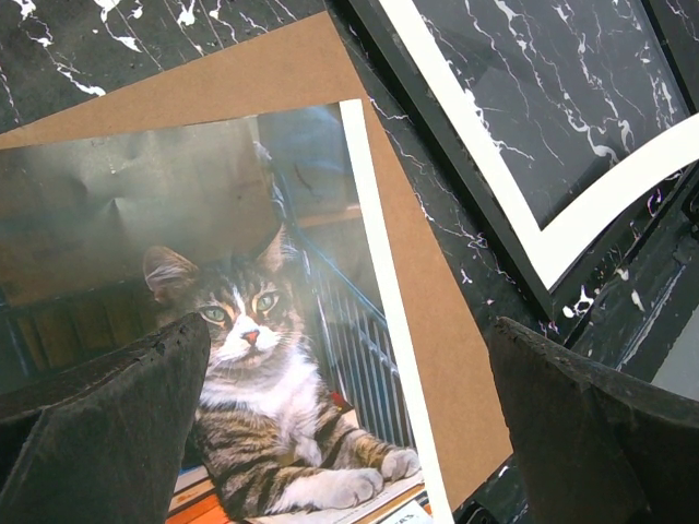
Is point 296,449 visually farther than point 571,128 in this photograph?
No

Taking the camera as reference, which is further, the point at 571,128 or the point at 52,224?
the point at 571,128

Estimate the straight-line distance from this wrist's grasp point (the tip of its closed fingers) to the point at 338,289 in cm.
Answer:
20.2

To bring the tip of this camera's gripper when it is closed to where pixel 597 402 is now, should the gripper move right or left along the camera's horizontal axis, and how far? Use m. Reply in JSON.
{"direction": "right", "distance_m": 0.045}

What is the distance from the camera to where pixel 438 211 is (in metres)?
0.391

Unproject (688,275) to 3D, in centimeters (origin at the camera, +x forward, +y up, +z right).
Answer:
(54.4, -1.6, 39.9)

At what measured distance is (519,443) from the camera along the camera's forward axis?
0.401 feet

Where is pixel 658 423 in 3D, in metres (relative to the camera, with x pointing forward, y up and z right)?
(0.067, -0.023, 0.045)

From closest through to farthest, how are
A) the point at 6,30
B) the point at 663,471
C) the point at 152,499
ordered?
1. the point at 663,471
2. the point at 152,499
3. the point at 6,30

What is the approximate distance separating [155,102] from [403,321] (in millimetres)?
235

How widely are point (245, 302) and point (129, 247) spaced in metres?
0.080

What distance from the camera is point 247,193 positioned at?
0.322 metres

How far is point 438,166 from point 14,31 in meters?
0.295

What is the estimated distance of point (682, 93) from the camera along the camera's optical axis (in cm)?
53.7

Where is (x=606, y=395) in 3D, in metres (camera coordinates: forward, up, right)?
(0.082, -0.024, 0.046)

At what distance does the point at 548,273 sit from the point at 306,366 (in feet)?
0.802

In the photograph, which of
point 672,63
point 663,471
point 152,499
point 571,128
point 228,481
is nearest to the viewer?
point 663,471

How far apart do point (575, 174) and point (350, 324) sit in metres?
0.280

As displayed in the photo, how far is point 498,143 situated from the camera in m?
0.419

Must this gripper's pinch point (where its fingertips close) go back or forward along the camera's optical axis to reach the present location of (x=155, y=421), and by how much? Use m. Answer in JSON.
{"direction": "back", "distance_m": 0.040}

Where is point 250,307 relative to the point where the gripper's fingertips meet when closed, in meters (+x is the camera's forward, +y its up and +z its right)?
(0.174, -0.012, -0.067)

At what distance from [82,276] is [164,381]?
0.202 meters

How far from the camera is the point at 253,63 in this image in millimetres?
325

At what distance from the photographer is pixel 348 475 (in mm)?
354

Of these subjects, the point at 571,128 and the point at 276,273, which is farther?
the point at 571,128

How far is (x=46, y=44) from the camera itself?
27.4 cm

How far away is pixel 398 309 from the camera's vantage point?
37.3cm
